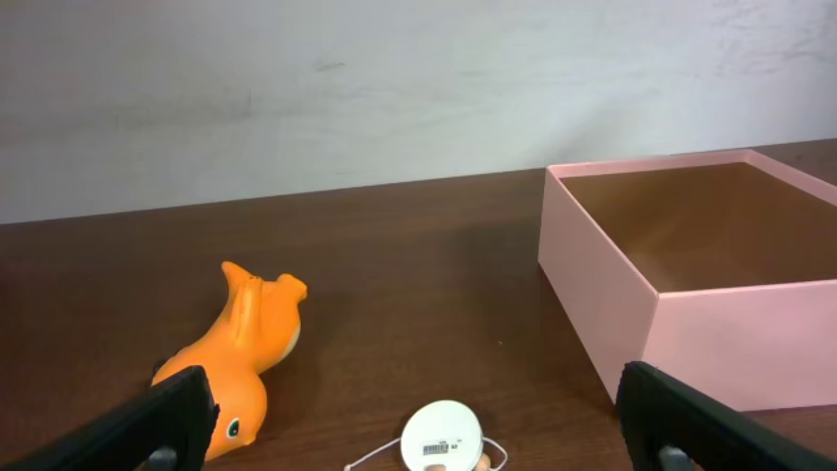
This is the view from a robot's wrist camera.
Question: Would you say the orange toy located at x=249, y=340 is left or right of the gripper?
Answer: left

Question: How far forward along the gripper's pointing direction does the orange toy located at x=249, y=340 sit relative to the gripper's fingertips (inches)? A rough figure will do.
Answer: ~6 inches

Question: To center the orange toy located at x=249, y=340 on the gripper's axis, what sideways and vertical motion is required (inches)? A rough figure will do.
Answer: left by 4 inches and down by 4 inches

